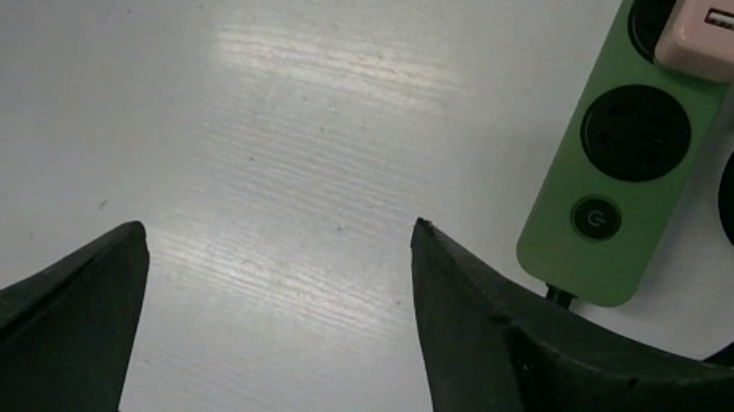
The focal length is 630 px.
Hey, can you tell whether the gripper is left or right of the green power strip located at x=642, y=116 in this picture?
left

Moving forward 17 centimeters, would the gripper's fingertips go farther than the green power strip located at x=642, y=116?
Yes.

